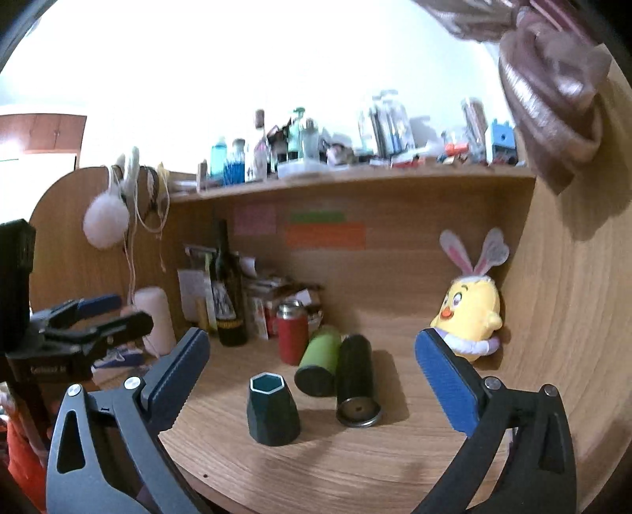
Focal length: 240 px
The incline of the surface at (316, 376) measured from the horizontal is 86 deg.
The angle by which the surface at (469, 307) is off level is 58 deg.
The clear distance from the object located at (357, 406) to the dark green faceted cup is 5 cm.
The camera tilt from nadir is 82 deg.
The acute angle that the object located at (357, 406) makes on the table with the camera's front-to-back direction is 4 deg.
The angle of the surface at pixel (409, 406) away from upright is 90 deg.
